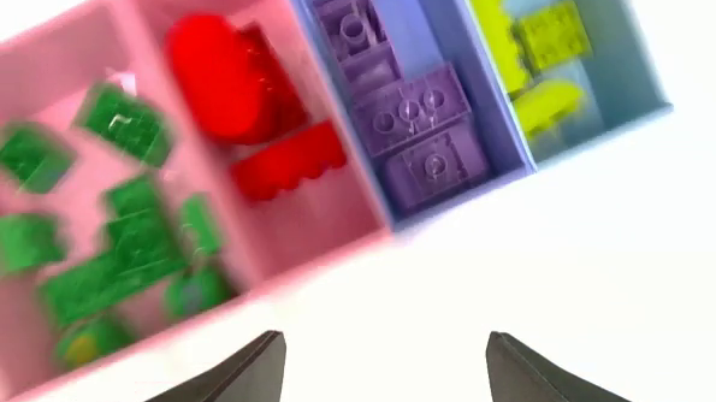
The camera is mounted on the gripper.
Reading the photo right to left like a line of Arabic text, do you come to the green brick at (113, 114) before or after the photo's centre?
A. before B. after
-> B
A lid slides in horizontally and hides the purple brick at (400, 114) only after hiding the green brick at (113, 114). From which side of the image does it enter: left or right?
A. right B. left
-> B
